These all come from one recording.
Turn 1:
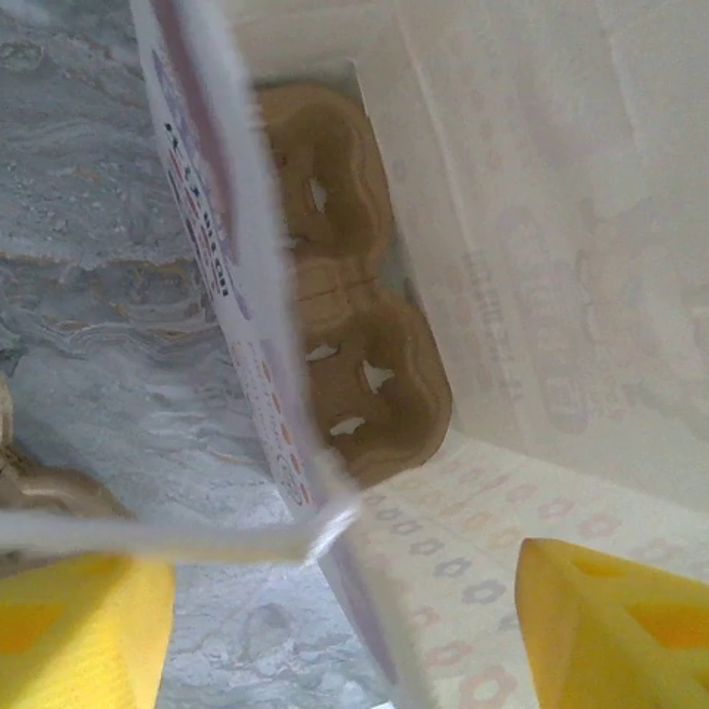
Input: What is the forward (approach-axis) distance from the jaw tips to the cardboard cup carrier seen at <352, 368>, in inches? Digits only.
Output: 9.8
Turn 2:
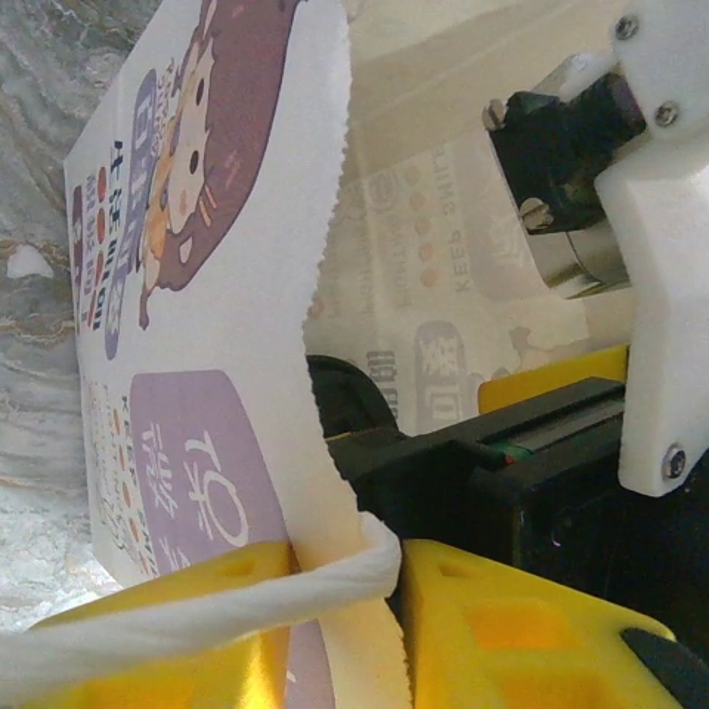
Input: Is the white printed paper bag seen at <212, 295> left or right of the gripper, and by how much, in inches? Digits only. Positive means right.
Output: -1.1
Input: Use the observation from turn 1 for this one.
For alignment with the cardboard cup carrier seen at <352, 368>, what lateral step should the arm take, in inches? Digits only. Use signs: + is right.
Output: +0.2
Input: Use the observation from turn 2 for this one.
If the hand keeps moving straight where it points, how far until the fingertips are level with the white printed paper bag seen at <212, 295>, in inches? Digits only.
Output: 1.7
